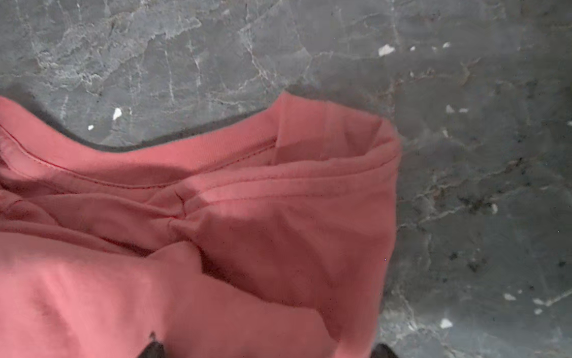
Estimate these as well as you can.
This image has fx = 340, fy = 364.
Prompt: The salmon cloth located at (39,306) is how far from the camera? I need it in mm. No need to be exact.
Response: 114 mm

Prompt: Which sits closer to the camera, pixel (345,91) or pixel (207,282), in this frame?
Response: pixel (207,282)

Prompt: Could you check if pixel (138,346) is closer to the camera than 50 mm? Reply YES or NO.
Response: NO

Prompt: Which has the larger distance to the camera, pixel (77,133) or pixel (280,250)?
Response: pixel (77,133)

